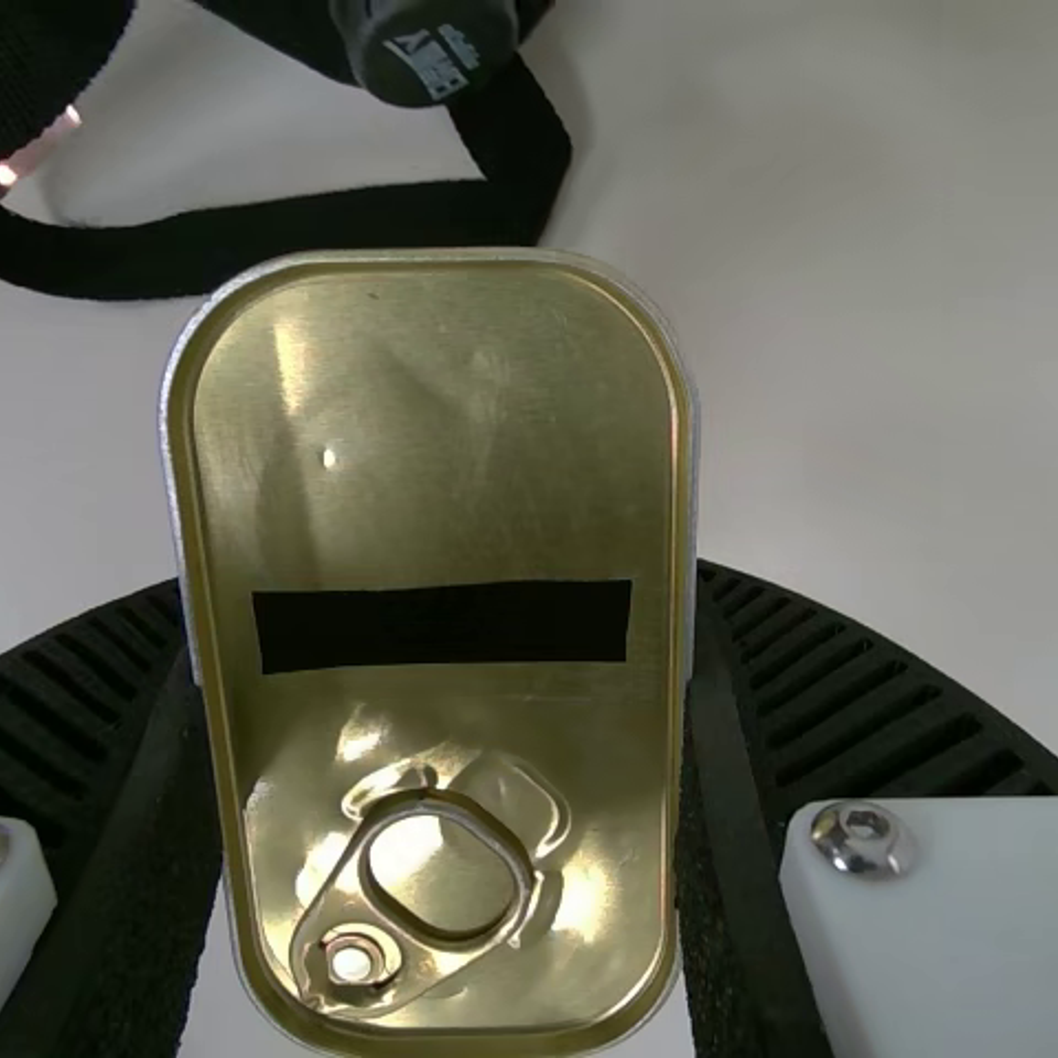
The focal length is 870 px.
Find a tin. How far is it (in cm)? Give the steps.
Position in the image: (428, 452)
Endpoints: (195, 654), (688, 654)
Apparent size = 688 - 195 = 493 px
Actual size: about 5.3 cm
Distance = focal length * actual size / apparent size = 870 * 5.3 / 493 = 9.4 cm
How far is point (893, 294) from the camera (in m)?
0.244
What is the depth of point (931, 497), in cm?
24.6
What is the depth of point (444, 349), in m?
0.088
